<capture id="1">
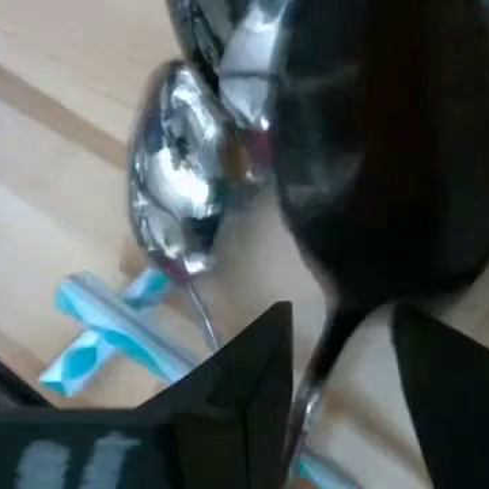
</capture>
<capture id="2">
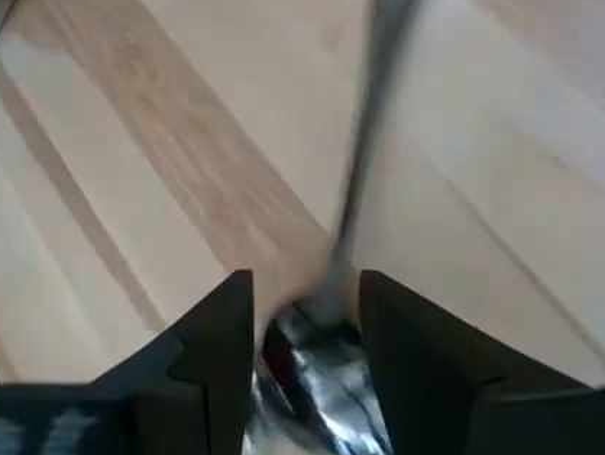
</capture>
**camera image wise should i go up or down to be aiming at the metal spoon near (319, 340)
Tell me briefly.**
It has to go down to point at the metal spoon near (319, 340).

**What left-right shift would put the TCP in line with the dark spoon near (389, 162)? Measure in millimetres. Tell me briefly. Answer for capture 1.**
Around 4 mm right.

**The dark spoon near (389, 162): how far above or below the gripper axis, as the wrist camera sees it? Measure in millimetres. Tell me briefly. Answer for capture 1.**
Shift 42 mm up to line up.

